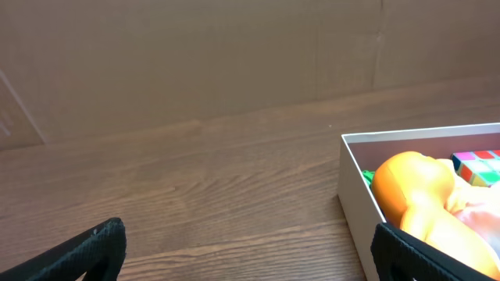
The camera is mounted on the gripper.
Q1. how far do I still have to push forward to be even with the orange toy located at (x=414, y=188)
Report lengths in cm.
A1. About 11.0 cm, forward only.

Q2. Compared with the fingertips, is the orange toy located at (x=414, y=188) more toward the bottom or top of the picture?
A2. The orange toy located at (x=414, y=188) is closer to the top edge than the fingertips.

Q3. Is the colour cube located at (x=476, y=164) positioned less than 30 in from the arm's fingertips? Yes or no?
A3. yes

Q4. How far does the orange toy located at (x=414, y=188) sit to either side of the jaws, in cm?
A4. 14.4 cm to the right.

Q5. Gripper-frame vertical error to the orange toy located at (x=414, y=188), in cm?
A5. Shift 6.3 cm down.

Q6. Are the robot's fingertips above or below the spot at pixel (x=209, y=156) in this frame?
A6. The robot's fingertips appear below the spot at pixel (x=209, y=156) in the frame.

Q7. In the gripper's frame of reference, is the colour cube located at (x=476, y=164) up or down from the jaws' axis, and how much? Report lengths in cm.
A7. Shift 7.2 cm down.

